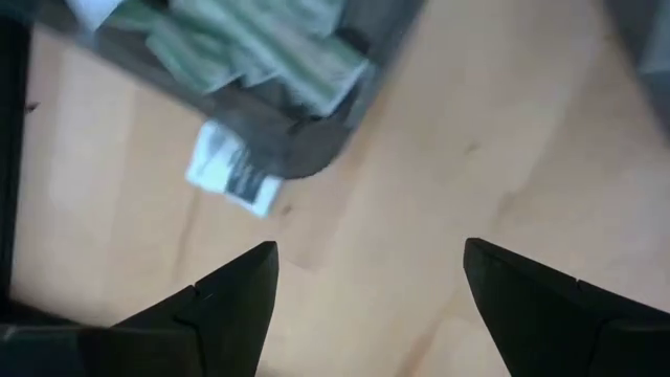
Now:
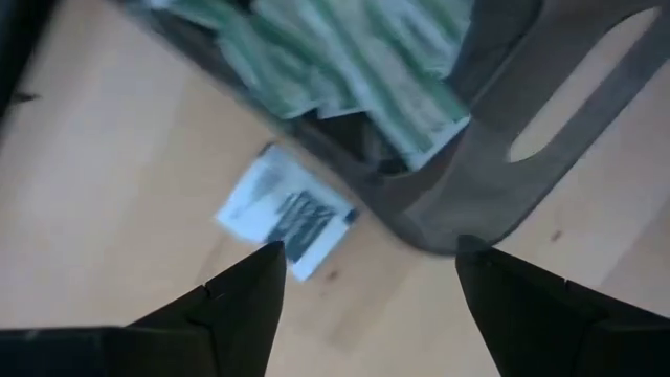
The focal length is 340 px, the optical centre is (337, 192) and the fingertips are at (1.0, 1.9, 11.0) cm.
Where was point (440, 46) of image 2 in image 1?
[318, 10]
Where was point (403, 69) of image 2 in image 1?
[297, 34]
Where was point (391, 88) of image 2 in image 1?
[292, 51]
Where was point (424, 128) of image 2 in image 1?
[327, 79]
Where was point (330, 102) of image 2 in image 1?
[250, 71]
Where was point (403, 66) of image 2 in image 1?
[297, 32]
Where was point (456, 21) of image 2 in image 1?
out of view
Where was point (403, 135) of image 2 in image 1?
[311, 88]
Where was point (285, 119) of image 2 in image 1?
[206, 95]
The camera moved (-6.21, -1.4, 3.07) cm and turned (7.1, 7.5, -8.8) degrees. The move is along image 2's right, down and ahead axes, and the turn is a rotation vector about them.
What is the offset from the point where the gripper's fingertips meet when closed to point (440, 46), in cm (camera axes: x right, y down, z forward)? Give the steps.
In image 1: (318, 10)
Lens distortion: small
Corrected for the turn = (318, 10) rotated by (-7.1, -7.5, 8.8) degrees = (299, 55)
Disparity in x = 299 - 440 = -141 px
Pixels from centre = 299 - 337 = -38 px
Depth = (focal length · move right - pixels from centre · move ahead) / disparity = (340 · (-6.21) - (-38) · 3.07) / (-141) = (-2111.4 - (-116.66)) / (-141) = -1994.74 / (-141) = 14.1 cm
Right of the camera = (x - centre x) · depth / focal length = (440 - 337) · 14.1 / 340 = 4.3 cm
Down from the camera = (y - centre y) · depth / focal length = (46 - 192) · 14.1 / 340 = -6.1 cm
From the fingertips = (right, down, depth) - fingertips = (4.3, -6.1, 14.1) - (1.0, 1.9, 11.0) = (3.3, -8.0, 3.1) cm
Between the fingers? no
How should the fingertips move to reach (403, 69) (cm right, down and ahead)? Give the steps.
In image 1: (297, 34)
Lens distortion: small
Corrected for the turn = (297, 34) rotated by (-7.1, -7.5, 8.8) degrees = (275, 73)
Disparity in x = 275 - 403 = -128 px
Pixels from centre = 275 - 337 = -62 px
Depth = (focal length · move right - pixels from centre · move ahead) / disparity = (340 · (-6.21) - (-62) · 3.07) / (-128) = (-2111.4 - (-190.34)) / (-128) = -1921.06 / (-128) = 15.0 cm
Right of the camera = (x - centre x) · depth / focal length = (403 - 337) · 15.0 / 340 = 2.9 cm
Down from the camera = (y - centre y) · depth / focal length = (69 - 192) · 15.0 / 340 = -5.4 cm
From the fingertips = (right, down, depth) - fingertips = (2.9, -5.4, 15.0) - (1.0, 1.9, 11.0) = (1.9, -7.3, 4.0) cm
Between the fingers? no
